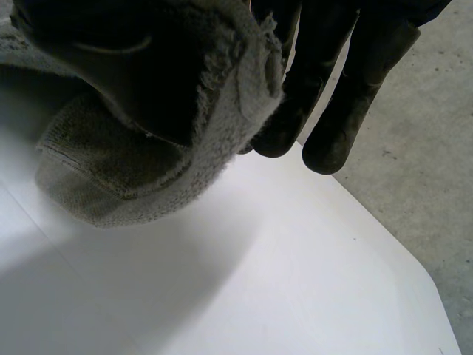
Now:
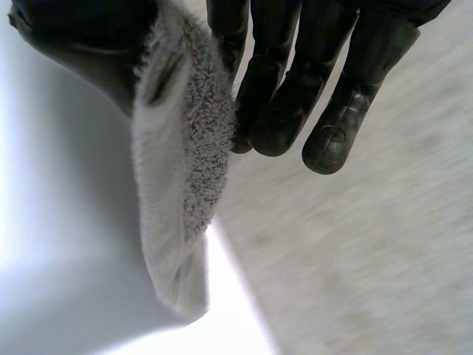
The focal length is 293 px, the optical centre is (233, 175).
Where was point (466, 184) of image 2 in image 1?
out of view
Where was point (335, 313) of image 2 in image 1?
[383, 129]
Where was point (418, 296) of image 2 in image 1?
[452, 84]
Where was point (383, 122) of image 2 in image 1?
out of view
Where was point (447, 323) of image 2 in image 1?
out of view
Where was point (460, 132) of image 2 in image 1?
out of view
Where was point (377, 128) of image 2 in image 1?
out of view
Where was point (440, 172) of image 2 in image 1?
out of view
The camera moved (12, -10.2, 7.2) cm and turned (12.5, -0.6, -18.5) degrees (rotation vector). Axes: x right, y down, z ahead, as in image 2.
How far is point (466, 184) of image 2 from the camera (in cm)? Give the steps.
Same point in image 1: out of view, so can't triangulate
Estimated depth ≈ 42.1 cm
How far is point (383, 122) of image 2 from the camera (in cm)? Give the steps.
Same point in image 1: out of view, so can't triangulate
Estimated depth ≈ 47.7 cm
